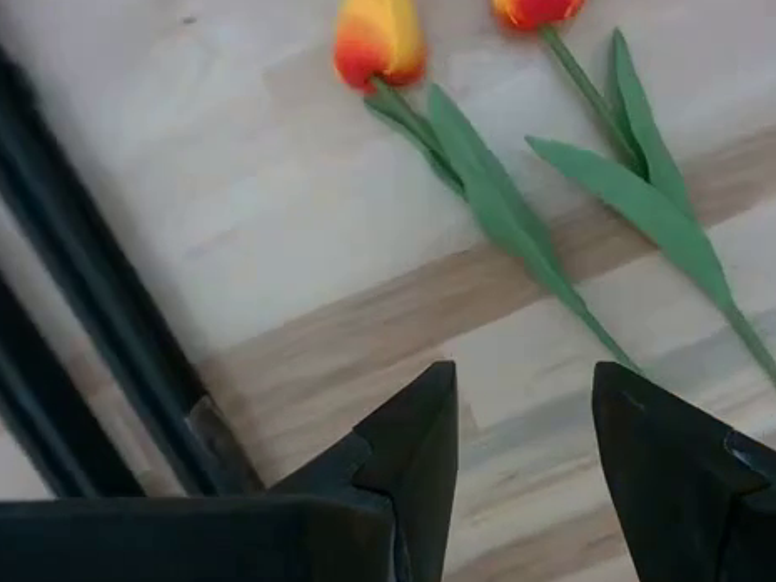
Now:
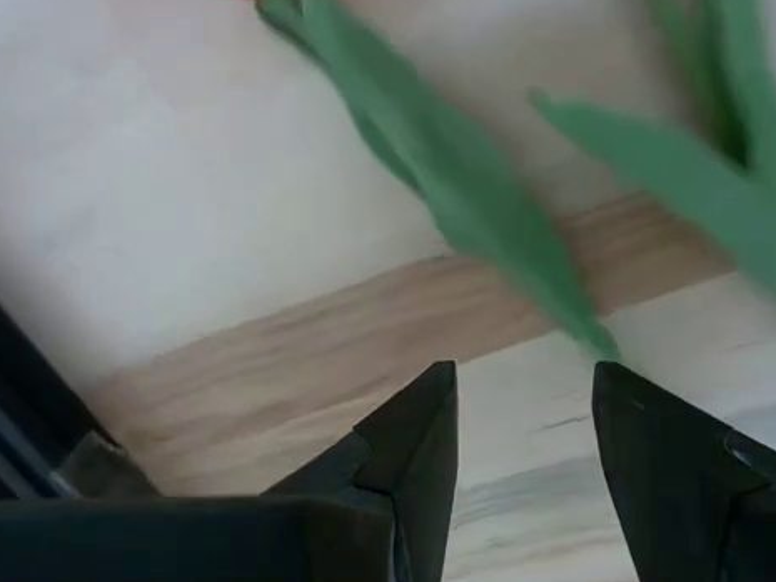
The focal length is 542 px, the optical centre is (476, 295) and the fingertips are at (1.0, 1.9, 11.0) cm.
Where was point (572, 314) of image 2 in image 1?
[557, 281]
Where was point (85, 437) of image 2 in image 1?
[199, 402]
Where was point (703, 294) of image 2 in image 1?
[639, 267]
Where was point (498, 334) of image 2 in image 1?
[506, 304]
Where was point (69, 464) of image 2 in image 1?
[191, 418]
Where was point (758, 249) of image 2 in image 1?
[665, 232]
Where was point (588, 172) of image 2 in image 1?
[558, 193]
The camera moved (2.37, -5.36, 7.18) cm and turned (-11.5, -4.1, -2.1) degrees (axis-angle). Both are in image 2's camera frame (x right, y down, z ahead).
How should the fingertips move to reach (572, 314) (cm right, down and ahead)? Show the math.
In image 1: (557, 281)
Lens distortion: small
Corrected for the turn = (557, 281) rotated by (11.5, 4.1, 2.1) degrees = (602, 173)
Disparity in y = 173 − 314 = -141 px
Pixels from centre = 173 − 295 = -122 px
Depth = (focal length × move down − pixels from centre × move ahead) ÷ disparity = (542 × (-5.36) − (-122) × 7.18) ÷ (-141) = (-2905.12 − (-875.96)) ÷ (-141) = -2029.16 ÷ (-141) = 14.4 cm
Right of the camera = (x − centre x) × depth ÷ focal length = (572 − 476) × 14.4 ÷ 542 = 2.6 cm
Down from the camera = (y − centre y) × depth ÷ focal length = (314 − 295) × 14.4 ÷ 542 = 0.5 cm
From the fingertips = (right, down, depth) − fingertips = (2.6, 0.5, 14.4) − (1.0, 1.9, 11.0) = (1.6, -1.4, 3.4) cm
Between the fingers? no
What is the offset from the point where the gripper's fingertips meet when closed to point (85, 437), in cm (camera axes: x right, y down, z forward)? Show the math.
In image 1: (199, 402)
Lens distortion: small
Corrected for the turn = (199, 402) rotated by (11.5, 4.1, 2.1) degrees = (249, 281)
Disparity in x = 249 − 85 = 164 px
Pixels from centre = 249 − 476 = -227 px
Depth = (focal length × move right − pixels from centre × move ahead) ÷ disparity = (542 × 2.37 − (-227) × 7.18) ÷ 164 = (1284.54 − (-1629.86)) ÷ 164 = 2914.4 ÷ 164 = 17.8 cm
Right of the camera = (x − centre x) × depth ÷ focal length = (85 − 476) × 17.8 ÷ 542 = -12.8 cm
Down from the camera = (y − centre y) × depth ÷ focal length = (437 − 295) × 17.8 ÷ 542 = 4.7 cm
From the fingertips = (right, down, depth) − fingertips = (-12.8, 4.7, 17.8) − (1.0, 1.9, 11.0) = (-13.8, 2.8, 6.8) cm
Between the fingers? no
